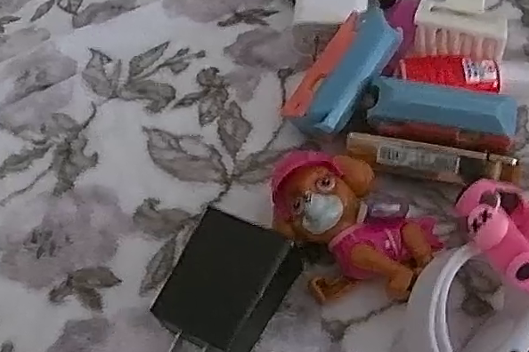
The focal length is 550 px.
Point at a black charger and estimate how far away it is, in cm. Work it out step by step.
Location: (223, 289)
Edges: (171, 272), (266, 324)
Apparent size = sqrt((266 - 171)^2 + (324 - 272)^2) = 108 px
Real size ≈ 4.3 cm
Depth = focal length * real size / apparent size = 550 * 4.3 / 108 = 21.9 cm
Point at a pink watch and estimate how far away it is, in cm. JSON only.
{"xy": [513, 240], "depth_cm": 17.6}
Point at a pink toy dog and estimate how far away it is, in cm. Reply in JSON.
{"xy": [344, 231], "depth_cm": 21.9}
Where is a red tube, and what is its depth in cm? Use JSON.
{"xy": [451, 71], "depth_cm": 25.7}
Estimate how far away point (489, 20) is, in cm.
26.0
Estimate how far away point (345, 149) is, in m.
0.265
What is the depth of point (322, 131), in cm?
25.0
